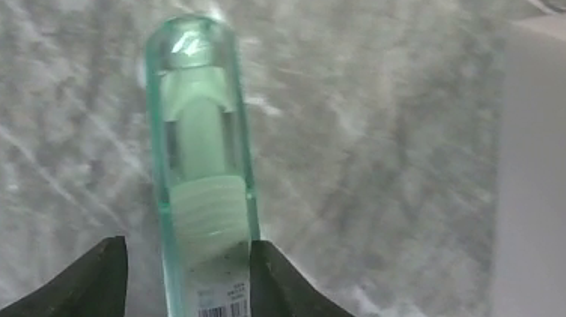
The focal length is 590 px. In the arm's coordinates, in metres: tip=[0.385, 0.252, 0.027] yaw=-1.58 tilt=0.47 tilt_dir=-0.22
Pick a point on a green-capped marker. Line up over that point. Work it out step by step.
Green-capped marker: at (202, 167)
Where the gripper would land: (184, 251)
Offset right in the picture ≈ 0.005 m
Offset up in the picture ≈ 0.023 m
Picture right, in the arm's axes = (cos(yaw), sin(yaw)) = (cos(-1.58), sin(-1.58)) = (-0.009, -1.000)
Picture up, in the arm's axes = (-sin(yaw), cos(yaw)) = (1.000, -0.009)
Move = offset right × picture right + offset up × picture up = 0.005 × (-0.009, -1.000) + 0.023 × (1.000, -0.009) = (0.023, -0.005) m
Target = tip + move = (0.385, 0.252) + (0.023, -0.005) = (0.408, 0.247) m
Distance to move = √(0.023² + (-0.005)²) = 0.024 m
Already lined up (within 0.02 m)? 0.024 ≥ 0.02, so no
